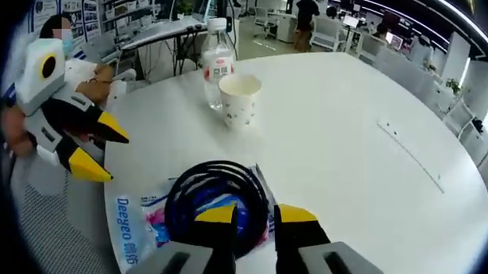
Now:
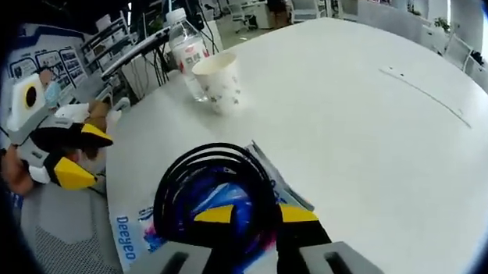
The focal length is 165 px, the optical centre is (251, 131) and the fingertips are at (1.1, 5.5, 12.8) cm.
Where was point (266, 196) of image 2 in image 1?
[261, 213]
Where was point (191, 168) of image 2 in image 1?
[200, 177]
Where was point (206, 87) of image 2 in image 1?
[227, 104]
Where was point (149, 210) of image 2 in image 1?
[151, 199]
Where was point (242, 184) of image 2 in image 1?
[242, 198]
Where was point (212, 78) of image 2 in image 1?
[235, 99]
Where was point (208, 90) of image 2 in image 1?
[227, 107]
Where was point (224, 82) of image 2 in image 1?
[244, 106]
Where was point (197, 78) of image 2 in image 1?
[220, 92]
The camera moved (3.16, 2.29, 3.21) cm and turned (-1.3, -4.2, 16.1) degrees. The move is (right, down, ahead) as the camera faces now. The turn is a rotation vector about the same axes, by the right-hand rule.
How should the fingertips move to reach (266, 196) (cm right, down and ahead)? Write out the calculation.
In image 1: (261, 213)
Lens distortion: too large to triangulate
Depth by eye ≈ 12.3 cm
Right of the camera ≈ 1.2 cm
Down from the camera ≈ 5.1 cm
From the fingertips = (right, down, depth) - fingertips = (1.2, 5.1, 12.3) - (1.1, 5.5, 12.8) = (0.1, -0.4, -0.5) cm
Would the fingertips close on that exact spot? yes
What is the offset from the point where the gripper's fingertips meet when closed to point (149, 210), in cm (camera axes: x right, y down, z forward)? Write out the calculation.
In image 1: (151, 199)
Lens distortion: too large to triangulate
Depth by eye ≈ 15.0 cm
Right of the camera ≈ -11.9 cm
Down from the camera ≈ 9.2 cm
From the fingertips = (right, down, depth) - fingertips = (-11.9, 9.2, 15.0) - (1.1, 5.5, 12.8) = (-13.0, 3.7, 2.2) cm
Would the fingertips close on that exact spot? no
